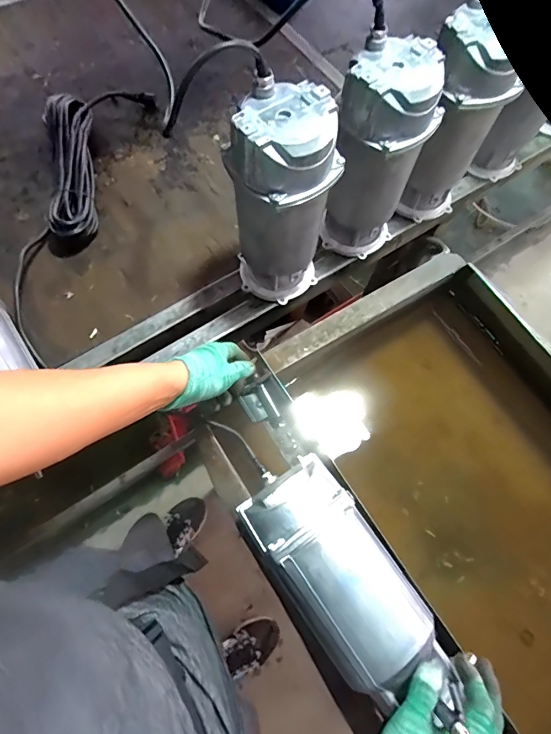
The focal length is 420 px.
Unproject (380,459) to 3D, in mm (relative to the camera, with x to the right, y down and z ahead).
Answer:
(201, 178, 801)

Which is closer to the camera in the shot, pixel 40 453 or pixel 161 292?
pixel 40 453

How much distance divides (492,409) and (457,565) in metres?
0.302

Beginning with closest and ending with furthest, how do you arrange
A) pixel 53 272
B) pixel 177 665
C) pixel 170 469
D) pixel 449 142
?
pixel 177 665 < pixel 449 142 < pixel 53 272 < pixel 170 469

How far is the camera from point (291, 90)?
0.481m

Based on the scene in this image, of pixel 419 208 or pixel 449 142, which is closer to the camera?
pixel 449 142

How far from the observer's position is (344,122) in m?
0.538

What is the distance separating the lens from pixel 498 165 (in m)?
0.822

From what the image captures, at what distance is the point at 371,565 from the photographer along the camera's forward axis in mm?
462

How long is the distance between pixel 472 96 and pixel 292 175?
1.022 feet

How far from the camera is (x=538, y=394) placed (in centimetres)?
80.6

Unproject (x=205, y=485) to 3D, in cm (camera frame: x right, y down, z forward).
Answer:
(-22.7, 38.2, 134.9)

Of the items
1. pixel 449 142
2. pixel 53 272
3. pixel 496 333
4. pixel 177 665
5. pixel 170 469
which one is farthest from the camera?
pixel 170 469

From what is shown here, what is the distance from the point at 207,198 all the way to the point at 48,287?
1.064 ft

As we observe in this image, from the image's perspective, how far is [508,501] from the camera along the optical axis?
801mm

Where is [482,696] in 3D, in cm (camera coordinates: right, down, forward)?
(19.6, 31.3, 39.6)

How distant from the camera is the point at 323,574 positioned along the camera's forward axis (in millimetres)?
446

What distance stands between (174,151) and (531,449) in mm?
913

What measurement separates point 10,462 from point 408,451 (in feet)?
2.266

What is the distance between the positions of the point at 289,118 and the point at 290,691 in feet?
4.662

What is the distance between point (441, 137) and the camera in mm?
638

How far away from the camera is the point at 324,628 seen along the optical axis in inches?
17.53

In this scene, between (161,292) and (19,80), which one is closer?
(161,292)
